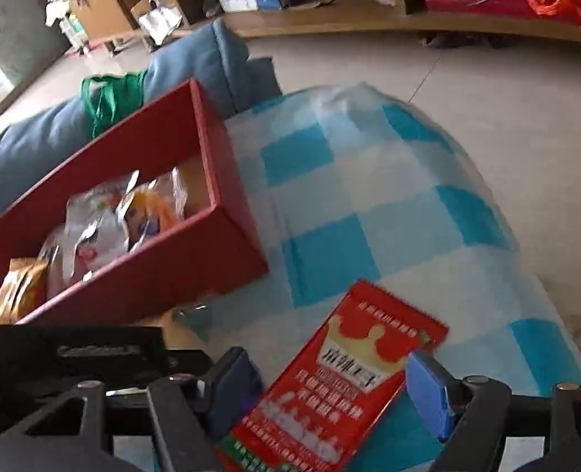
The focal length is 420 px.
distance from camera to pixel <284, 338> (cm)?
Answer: about 24.5 cm
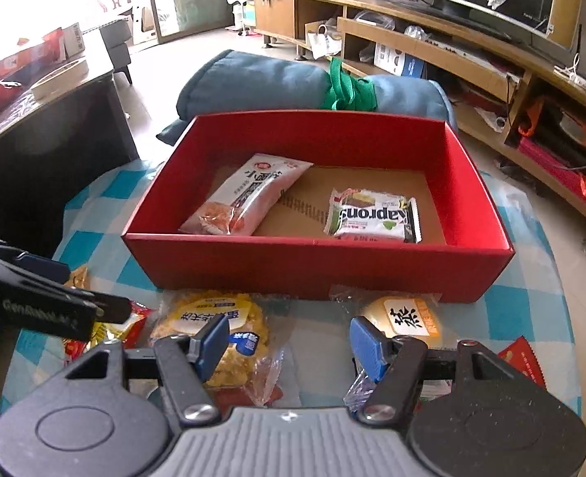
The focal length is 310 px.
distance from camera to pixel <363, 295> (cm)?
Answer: about 21.7 cm
